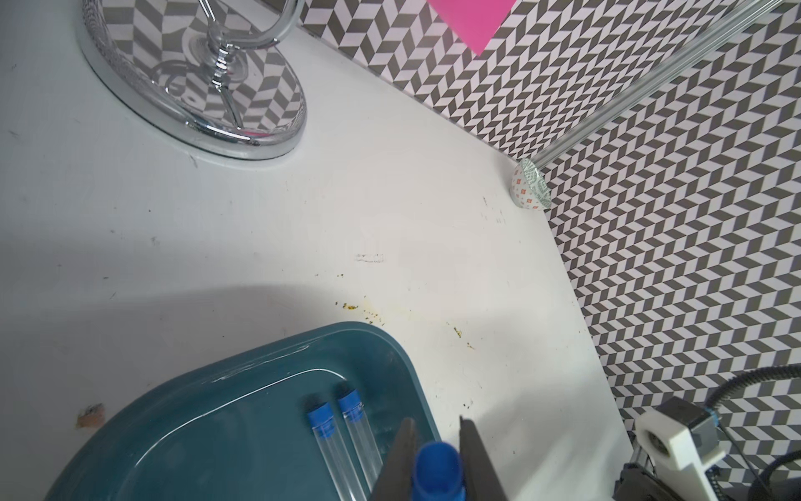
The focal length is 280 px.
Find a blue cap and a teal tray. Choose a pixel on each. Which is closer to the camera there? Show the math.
Blue cap: at (438, 479), depth ≈ 7.2 cm
Teal tray: at (215, 437), depth ≈ 16.8 cm
Depths: 7.2 < 16.8
Answer: blue cap
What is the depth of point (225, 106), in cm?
23.4
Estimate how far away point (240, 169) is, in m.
0.241
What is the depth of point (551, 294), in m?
0.611
